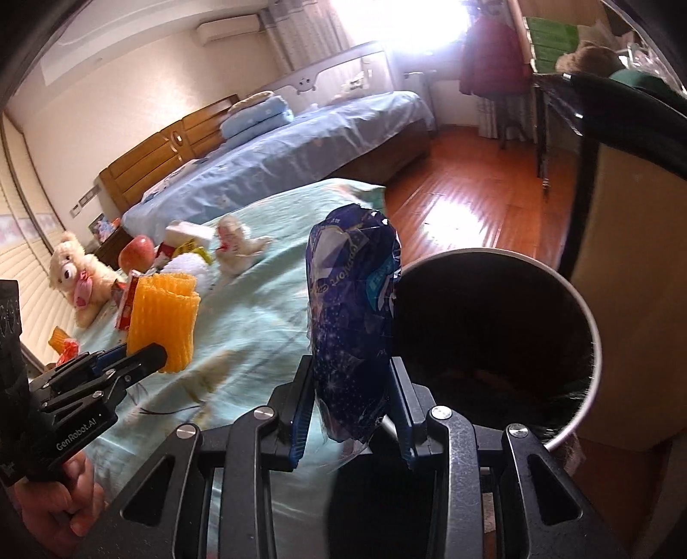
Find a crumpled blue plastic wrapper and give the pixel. (352, 327)
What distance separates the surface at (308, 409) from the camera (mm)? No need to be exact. 93 mm
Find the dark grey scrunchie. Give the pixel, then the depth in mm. no dark grey scrunchie in view
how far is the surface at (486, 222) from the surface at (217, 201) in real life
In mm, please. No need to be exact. 1055 mm
